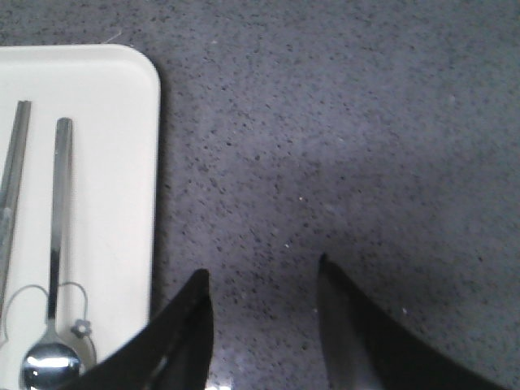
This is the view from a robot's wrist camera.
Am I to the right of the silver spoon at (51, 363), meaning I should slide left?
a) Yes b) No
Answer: a
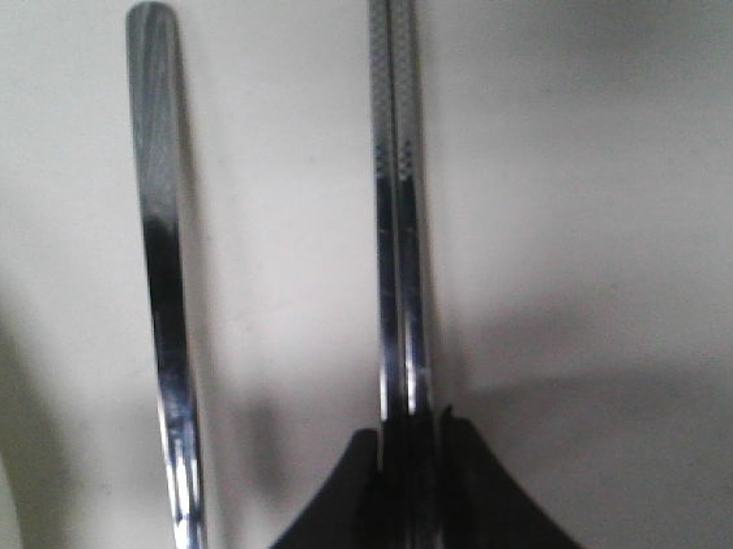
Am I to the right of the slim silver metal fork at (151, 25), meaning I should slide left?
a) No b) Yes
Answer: b
